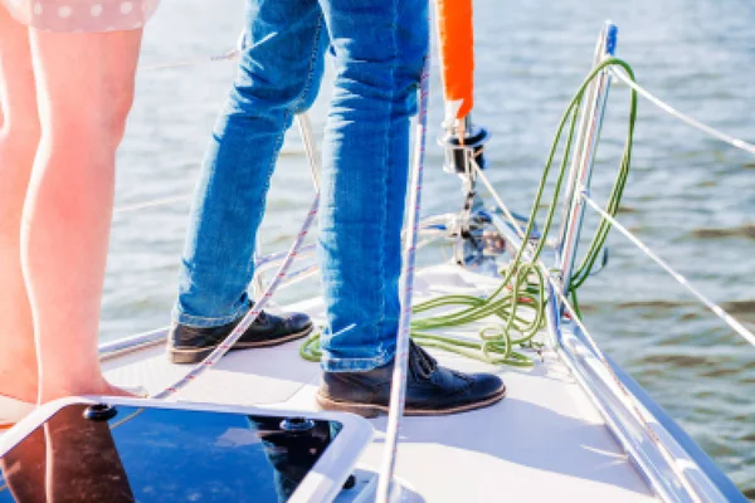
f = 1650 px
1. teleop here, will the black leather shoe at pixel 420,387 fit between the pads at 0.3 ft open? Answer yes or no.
No
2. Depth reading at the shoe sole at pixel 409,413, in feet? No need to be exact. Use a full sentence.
The shoe sole at pixel 409,413 lies at roughly 9 ft from the camera.
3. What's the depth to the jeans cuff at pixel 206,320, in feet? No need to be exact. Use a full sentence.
The jeans cuff at pixel 206,320 has a depth from the camera of 9 ft.
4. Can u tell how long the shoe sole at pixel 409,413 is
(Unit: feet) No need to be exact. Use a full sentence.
The maximum extent of the shoe sole at pixel 409,413 is roughly 1 ft.
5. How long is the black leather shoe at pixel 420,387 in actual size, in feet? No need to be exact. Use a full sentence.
In real life, the black leather shoe at pixel 420,387 is about 1 ft long.
